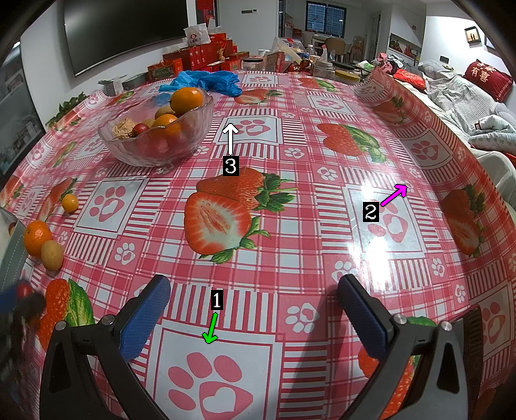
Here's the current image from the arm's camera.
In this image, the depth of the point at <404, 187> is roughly 16.5 cm.
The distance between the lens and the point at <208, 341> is 9.4 cm.
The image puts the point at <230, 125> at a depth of 22.6 cm.
